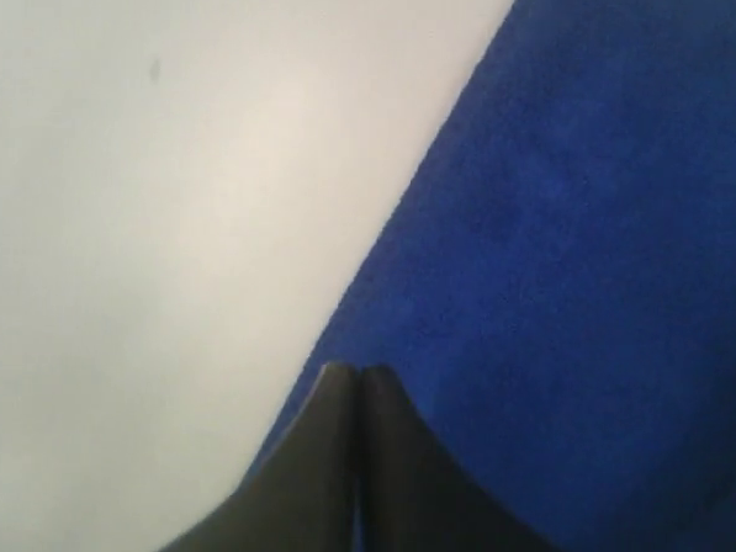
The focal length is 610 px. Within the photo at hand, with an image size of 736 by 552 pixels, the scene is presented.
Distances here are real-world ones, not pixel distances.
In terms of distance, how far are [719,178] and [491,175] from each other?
0.051 metres

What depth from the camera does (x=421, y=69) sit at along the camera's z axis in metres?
0.161

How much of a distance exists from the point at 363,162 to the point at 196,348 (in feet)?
0.236

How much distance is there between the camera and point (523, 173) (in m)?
0.152

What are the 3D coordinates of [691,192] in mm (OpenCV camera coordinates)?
(75, -20, 144)

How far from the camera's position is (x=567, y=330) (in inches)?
5.94

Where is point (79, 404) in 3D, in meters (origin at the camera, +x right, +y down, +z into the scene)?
(-0.087, 0.039, 0.185)

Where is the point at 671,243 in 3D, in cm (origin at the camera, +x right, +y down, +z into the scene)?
(7.1, -0.8, 14.6)

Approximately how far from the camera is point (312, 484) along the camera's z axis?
0.252 ft

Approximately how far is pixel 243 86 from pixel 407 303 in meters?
0.078

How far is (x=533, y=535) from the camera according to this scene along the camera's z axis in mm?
68

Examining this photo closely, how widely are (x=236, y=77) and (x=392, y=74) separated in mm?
45

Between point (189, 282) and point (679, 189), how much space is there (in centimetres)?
13.1

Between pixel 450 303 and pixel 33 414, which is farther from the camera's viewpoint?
pixel 33 414

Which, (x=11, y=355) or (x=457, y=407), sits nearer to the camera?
(x=457, y=407)

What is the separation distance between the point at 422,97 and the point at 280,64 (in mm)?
42

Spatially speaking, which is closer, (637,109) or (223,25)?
(637,109)

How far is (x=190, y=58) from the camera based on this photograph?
17.4 cm

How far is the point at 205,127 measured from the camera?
17.4 cm

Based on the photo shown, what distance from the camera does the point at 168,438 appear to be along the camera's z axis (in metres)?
0.179

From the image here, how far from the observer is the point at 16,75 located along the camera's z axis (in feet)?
0.612
